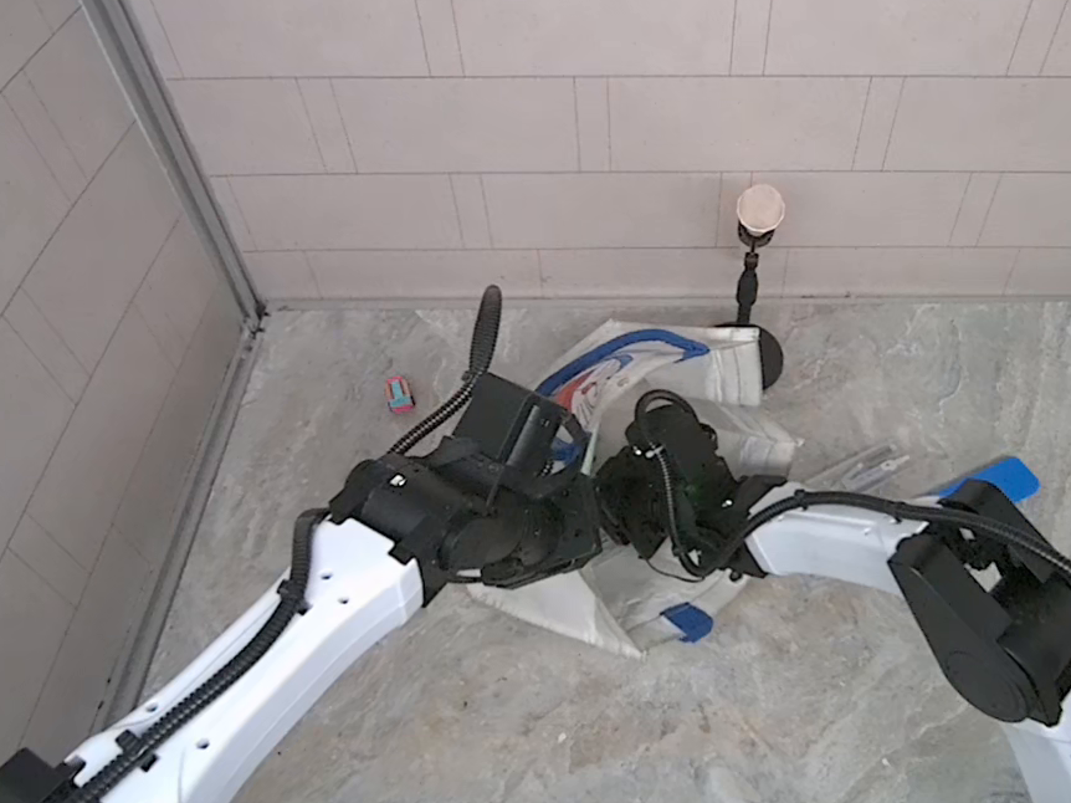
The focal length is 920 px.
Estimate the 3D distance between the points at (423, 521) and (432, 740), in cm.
42.6
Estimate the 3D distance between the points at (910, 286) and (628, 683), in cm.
67.6
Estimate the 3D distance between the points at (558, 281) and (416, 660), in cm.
53.9
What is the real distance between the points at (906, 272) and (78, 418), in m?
0.985
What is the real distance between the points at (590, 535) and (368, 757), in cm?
35.9
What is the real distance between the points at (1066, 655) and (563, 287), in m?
0.831
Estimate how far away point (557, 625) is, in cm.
86.0
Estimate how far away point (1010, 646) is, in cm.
55.2
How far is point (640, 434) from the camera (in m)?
0.785
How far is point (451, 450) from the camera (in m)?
0.595
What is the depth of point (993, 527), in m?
0.530
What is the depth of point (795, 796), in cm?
82.8
